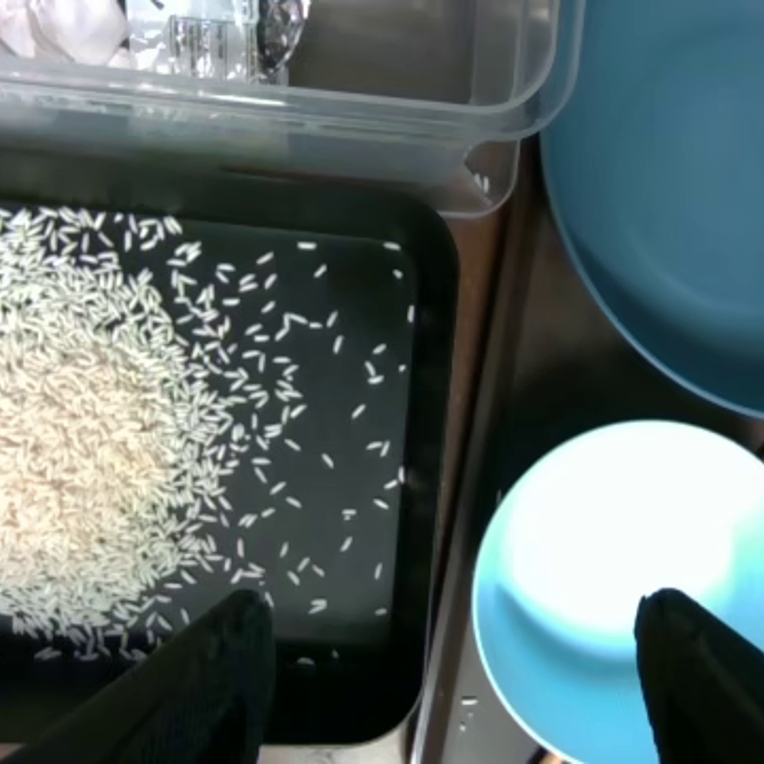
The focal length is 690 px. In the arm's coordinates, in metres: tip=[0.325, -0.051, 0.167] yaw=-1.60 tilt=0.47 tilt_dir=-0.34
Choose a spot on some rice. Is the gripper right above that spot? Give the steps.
Rice: pixel (24, 444)
Going straight down, the gripper lands at: (378, 463)
Offset right in the image ~ -0.127 m
Offset up in the image ~ 0.008 m
Image right, in the arm's axes = (cos(yaw), sin(yaw)) = (cos(-1.60), sin(-1.60)) = (-0.029, -1.000)
Image up, in the arm's axes = (-sin(yaw), cos(yaw)) = (1.000, -0.029)
Move = offset right * image right + offset up * image up = -0.127 * (-0.029, -1.000) + 0.008 * (1.000, -0.029) = (0.012, 0.127) m
Target = tip + move = (0.325, -0.051) + (0.012, 0.127) = (0.337, 0.076) m
Length of the move = sqrt(0.012**2 + 0.127**2) = 0.128 m
Lined up (within 0.02 m)? 0.128 >= 0.02, so no
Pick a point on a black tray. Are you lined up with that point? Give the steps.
Black tray: pixel (351, 650)
Going straight down, the gripper lands at: (378, 463)
Offset right in the image ~ -0.010 m
Offset up in the image ~ -0.074 m
Image right, in the arm's axes = (cos(yaw), sin(yaw)) = (cos(-1.60), sin(-1.60)) = (-0.029, -1.000)
Image up, in the arm's axes = (-sin(yaw), cos(yaw)) = (1.000, -0.029)
Move = offset right * image right + offset up * image up = -0.010 * (-0.029, -1.000) + (-0.074) * (1.000, -0.029) = (-0.074, 0.012) m
Target = tip + move = (0.325, -0.051) + (-0.074, 0.012) = (0.251, -0.039) m
Length of the move = sqrt((-0.074)**2 + 0.012**2) = 0.075 m
Lined up (within 0.02 m)? 0.075 >= 0.02, so no
